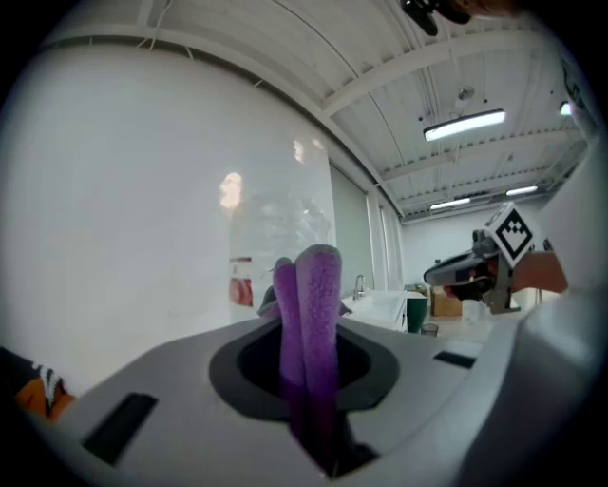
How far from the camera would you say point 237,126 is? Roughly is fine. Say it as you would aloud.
Seventy centimetres.
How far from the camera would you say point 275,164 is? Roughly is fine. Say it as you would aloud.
Eighty-eight centimetres.
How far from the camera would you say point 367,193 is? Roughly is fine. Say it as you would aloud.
Two hundred fifty-six centimetres.
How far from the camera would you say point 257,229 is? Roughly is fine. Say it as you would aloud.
Twenty-nine centimetres.
